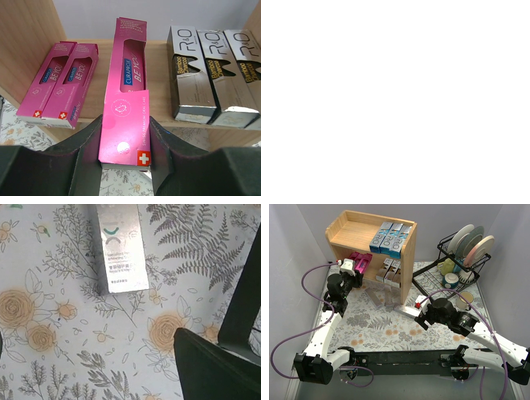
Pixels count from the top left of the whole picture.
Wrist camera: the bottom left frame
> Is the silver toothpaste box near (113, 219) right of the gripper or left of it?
right
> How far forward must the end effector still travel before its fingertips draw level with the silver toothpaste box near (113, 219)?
17.6cm
